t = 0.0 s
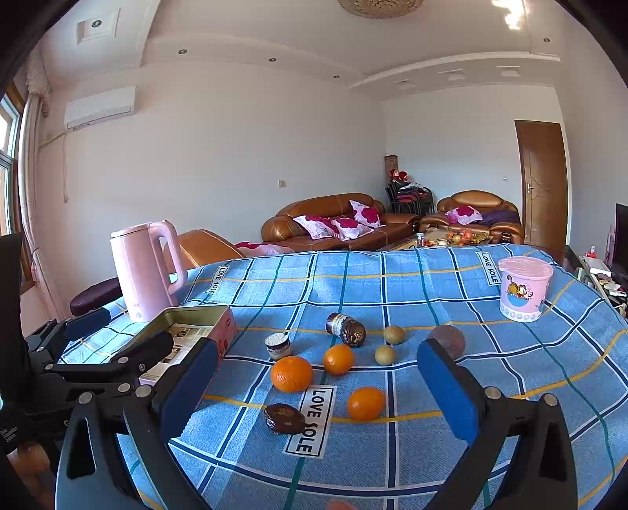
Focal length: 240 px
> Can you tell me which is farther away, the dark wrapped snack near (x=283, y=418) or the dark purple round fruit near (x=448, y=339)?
dark purple round fruit
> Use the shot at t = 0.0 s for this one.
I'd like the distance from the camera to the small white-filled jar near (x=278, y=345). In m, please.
0.29
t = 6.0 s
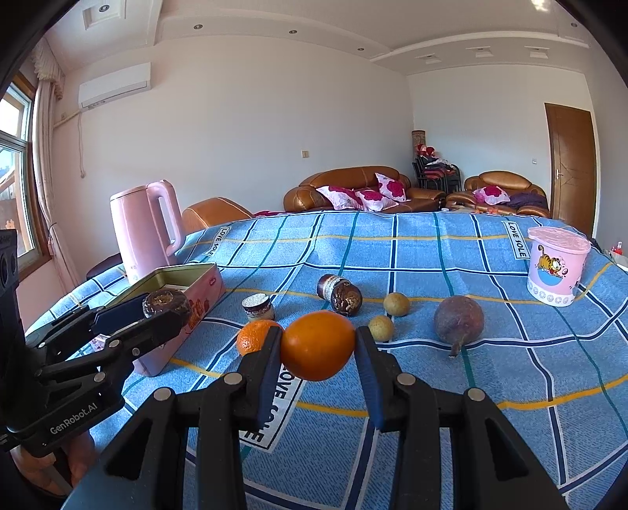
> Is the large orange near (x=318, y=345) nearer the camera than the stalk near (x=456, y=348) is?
Yep
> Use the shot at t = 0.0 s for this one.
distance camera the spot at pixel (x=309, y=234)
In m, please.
2.54
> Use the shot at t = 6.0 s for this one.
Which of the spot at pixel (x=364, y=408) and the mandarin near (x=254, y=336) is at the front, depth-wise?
spot at pixel (x=364, y=408)
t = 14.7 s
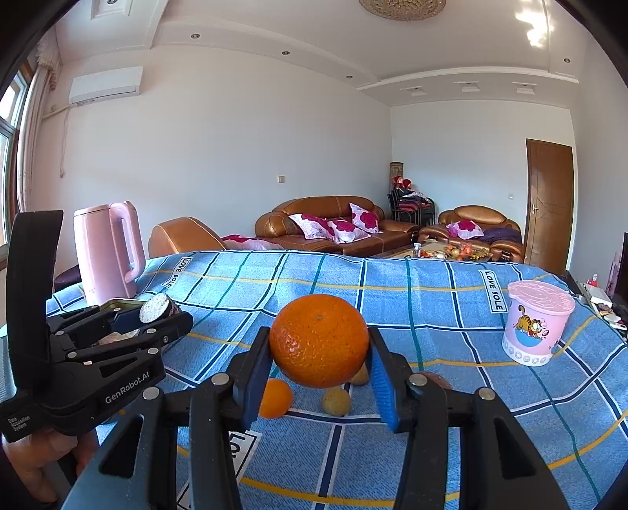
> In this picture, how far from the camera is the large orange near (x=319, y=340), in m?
0.10
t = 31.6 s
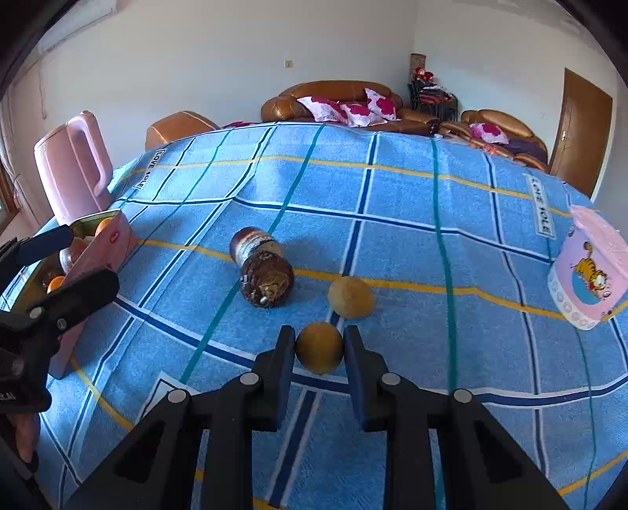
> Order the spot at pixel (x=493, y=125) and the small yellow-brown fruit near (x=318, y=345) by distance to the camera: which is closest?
small yellow-brown fruit near (x=318, y=345)
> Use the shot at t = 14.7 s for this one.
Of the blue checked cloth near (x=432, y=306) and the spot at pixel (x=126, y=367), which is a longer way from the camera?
blue checked cloth near (x=432, y=306)
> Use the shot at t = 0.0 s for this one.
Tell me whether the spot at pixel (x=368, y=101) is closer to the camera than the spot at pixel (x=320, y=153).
Nope
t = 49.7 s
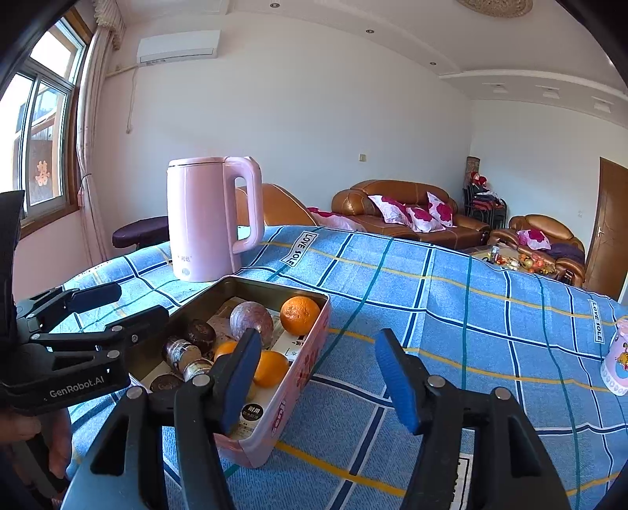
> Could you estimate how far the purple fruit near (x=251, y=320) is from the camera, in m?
0.23
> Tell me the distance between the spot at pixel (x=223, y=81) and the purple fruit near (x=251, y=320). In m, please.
2.44
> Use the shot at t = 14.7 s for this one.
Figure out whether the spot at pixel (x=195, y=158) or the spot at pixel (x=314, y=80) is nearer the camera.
spot at pixel (x=195, y=158)
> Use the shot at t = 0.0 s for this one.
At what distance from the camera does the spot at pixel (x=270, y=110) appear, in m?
2.53
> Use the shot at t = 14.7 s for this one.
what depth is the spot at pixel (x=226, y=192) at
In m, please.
2.34
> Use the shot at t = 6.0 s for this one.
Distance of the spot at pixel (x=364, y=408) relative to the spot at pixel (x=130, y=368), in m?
0.16
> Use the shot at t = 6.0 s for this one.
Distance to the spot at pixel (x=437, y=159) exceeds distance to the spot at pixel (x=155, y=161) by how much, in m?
1.51
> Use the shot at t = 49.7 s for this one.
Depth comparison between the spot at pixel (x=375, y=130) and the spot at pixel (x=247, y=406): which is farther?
spot at pixel (x=375, y=130)
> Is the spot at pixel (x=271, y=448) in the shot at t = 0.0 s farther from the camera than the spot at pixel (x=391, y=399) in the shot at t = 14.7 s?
Yep
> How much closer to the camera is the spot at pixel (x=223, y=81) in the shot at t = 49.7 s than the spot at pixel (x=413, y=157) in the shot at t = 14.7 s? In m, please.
2.20
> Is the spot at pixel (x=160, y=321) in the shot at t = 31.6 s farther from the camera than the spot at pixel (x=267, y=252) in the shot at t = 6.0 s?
Nope
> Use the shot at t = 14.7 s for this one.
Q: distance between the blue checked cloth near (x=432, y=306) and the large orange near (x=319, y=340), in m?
0.29
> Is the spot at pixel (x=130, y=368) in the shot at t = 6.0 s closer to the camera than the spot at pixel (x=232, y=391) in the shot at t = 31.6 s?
Nope
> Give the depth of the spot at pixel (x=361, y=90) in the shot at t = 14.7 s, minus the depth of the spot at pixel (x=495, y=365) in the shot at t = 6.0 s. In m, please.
3.02
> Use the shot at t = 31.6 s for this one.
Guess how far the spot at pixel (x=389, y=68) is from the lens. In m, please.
2.53
